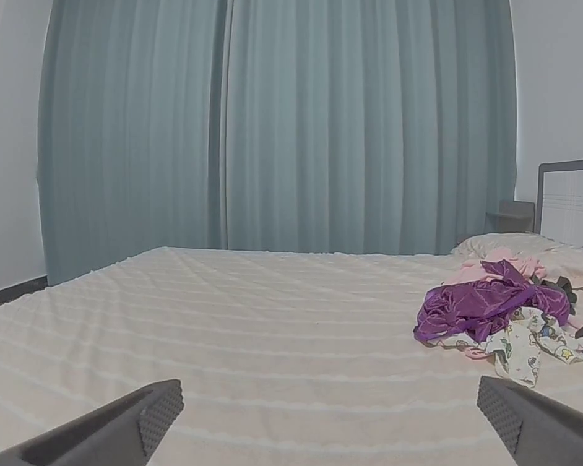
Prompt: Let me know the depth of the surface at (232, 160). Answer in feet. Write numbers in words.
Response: six feet

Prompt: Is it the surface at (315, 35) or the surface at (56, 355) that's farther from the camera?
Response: the surface at (315, 35)

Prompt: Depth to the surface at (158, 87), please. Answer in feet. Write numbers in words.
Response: six feet

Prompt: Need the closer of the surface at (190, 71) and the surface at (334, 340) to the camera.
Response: the surface at (334, 340)

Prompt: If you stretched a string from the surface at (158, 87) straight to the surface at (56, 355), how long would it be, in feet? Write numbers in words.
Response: six feet

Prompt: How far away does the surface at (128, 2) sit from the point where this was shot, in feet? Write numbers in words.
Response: six feet

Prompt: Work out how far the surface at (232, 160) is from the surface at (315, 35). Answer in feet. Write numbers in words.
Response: three feet

